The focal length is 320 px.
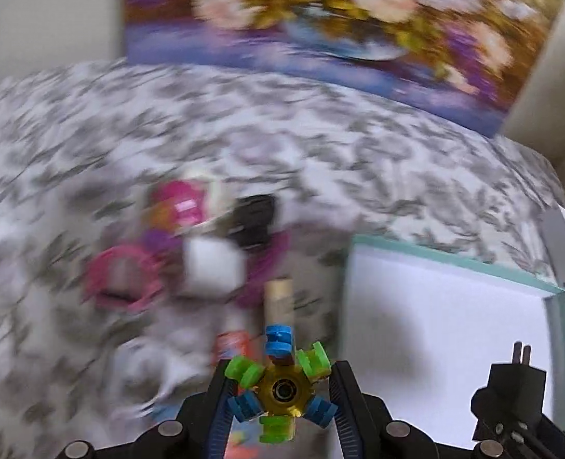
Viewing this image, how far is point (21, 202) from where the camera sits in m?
0.26

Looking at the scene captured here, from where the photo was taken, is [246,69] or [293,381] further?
[246,69]

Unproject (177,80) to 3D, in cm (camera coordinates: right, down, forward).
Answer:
(-13.9, -20.8, 38.6)

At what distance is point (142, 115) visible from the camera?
0.34m

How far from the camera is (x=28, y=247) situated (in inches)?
9.40

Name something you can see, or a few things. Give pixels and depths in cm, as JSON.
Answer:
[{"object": "multicoloured spinner toy", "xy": [281, 388], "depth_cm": 9.7}]

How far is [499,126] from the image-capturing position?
0.41 meters

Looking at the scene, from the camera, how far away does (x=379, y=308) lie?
252 mm

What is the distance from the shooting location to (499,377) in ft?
0.47

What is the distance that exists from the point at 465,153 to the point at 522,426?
37.9 cm

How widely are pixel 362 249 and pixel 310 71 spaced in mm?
281

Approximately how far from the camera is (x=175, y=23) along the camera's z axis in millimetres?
360

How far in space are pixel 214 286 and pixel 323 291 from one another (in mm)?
91

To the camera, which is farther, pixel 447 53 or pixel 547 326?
pixel 447 53

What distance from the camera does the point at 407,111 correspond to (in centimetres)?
41.5

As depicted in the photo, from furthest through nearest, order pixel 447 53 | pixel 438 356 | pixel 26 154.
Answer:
pixel 447 53 → pixel 26 154 → pixel 438 356

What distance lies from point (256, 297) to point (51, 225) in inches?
8.65

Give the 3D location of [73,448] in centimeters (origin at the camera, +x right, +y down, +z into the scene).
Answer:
(-5.4, 5.2, 5.3)
